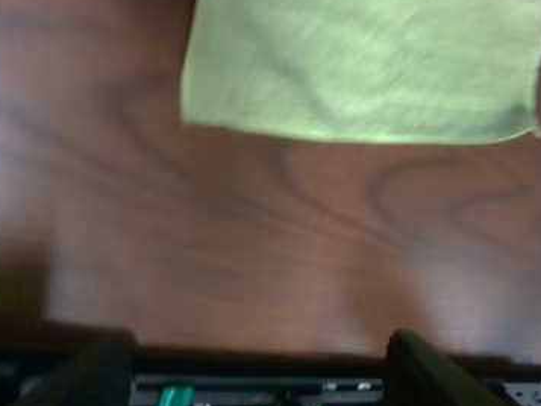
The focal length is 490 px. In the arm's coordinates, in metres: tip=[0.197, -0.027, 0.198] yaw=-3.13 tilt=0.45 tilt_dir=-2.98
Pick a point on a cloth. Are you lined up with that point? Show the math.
Cloth: pixel (381, 6)
Where the gripper would land: (82, 105)
Offset right in the picture ≈ 0.195 m
Offset up in the picture ≈ 0.050 m
Picture right, in the arm's axes = (cos(yaw), sin(yaw)) = (cos(-3.13), sin(-3.13)) = (-1.000, -0.012)
Picture up, in the arm's axes = (-sin(yaw), cos(yaw)) = (0.012, -1.000)
Move = offset right × picture right + offset up × picture up = 0.195 × (-1.000, -0.012) + 0.050 × (0.012, -1.000) = (-0.194, -0.052) m
New position = tip + move = (0.197, -0.027) + (-0.194, -0.052) = (0.003, -0.079) m
Distance to move = √((-0.194)² + (-0.052)²) = 0.201 m
Lined up (within 0.02 m)? 0.201 ≥ 0.02, so no
